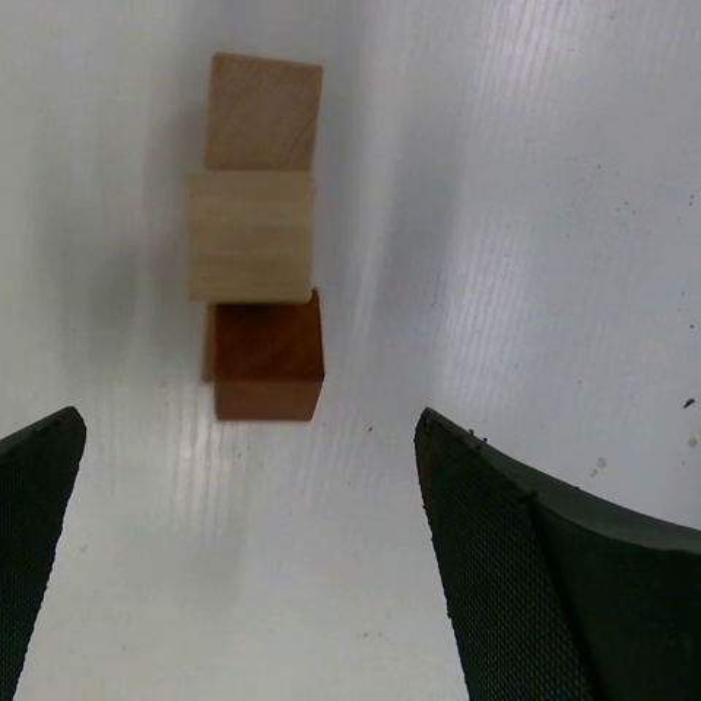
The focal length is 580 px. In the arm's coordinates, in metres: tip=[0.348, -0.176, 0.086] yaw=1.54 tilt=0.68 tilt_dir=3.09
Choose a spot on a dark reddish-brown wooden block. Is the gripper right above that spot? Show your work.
Dark reddish-brown wooden block: at (266, 358)
Spot straight below the gripper: (246, 406)
Error right in the image: about 0.006 m
Error up in the image: about 0.015 m
Image right, in the arm's axes = (cos(yaw), sin(yaw)) = (cos(1.54), sin(1.54)) = (0.031, 1.000)
Image up, in the arm's axes = (-sin(yaw), cos(yaw)) = (-1.000, 0.031)
Move = error right * image right + error up * image up = 0.006 * (0.031, 1.000) + 0.015 * (-1.000, 0.031) = (-0.015, 0.006) m
New position = tip + move = (0.348, -0.176) + (-0.015, 0.006) = (0.333, -0.170) m
Length of the move = sqrt((-0.015)^2 + 0.006^2) = 0.016 m
Lined up (within 0.02 m)? 0.016 < 0.02, so yes
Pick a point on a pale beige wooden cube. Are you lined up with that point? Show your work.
Pale beige wooden cube: at (251, 235)
Spot straight below the gripper: (246, 406)
Error right in the image: about 0.002 m
Error up in the image: about 0.047 m
Image right, in the arm's axes = (cos(yaw), sin(yaw)) = (cos(1.54), sin(1.54)) = (0.031, 1.000)
Image up, in the arm's axes = (-sin(yaw), cos(yaw)) = (-1.000, 0.031)
Move = error right * image right + error up * image up = 0.002 * (0.031, 1.000) + 0.047 * (-1.000, 0.031) = (-0.047, 0.003) m
New position = tip + move = (0.348, -0.176) + (-0.047, 0.003) = (0.301, -0.173) m
Length of the move = sqrt((-0.047)^2 + 0.003^2) = 0.047 m
Lined up (within 0.02 m)? 0.047 >= 0.02, so no
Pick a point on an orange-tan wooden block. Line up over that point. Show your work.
Orange-tan wooden block: at (265, 110)
Spot straight below the gripper: (246, 406)
Error right in the image: about 0.005 m
Error up in the image: about 0.080 m
Image right, in the arm's axes = (cos(yaw), sin(yaw)) = (cos(1.54), sin(1.54)) = (0.031, 1.000)
Image up, in the arm's axes = (-sin(yaw), cos(yaw)) = (-1.000, 0.031)
Move = error right * image right + error up * image up = 0.005 * (0.031, 1.000) + 0.080 * (-1.000, 0.031) = (-0.080, 0.007) m
New position = tip + move = (0.348, -0.176) + (-0.080, 0.007) = (0.268, -0.169) m
Length of the move = sqrt((-0.080)^2 + 0.007^2) = 0.080 m
Lined up before moving (within 0.02 m)? 0.080 >= 0.02, so no
